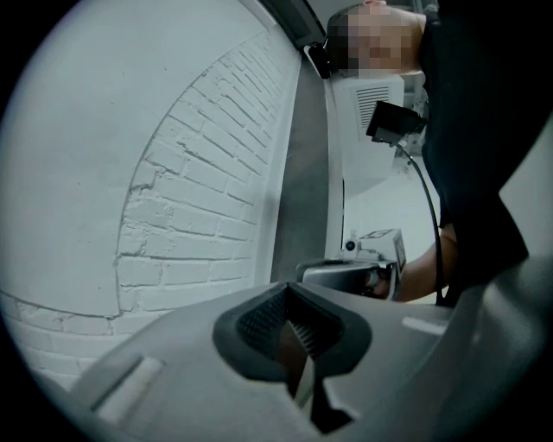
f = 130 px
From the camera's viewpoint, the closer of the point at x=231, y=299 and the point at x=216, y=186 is the point at x=231, y=299.
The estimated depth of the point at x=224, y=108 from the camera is 0.319m.
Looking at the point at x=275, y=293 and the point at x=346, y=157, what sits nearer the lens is the point at x=275, y=293.
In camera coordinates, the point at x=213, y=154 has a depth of 0.316m.
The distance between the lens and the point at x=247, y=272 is 0.432m.
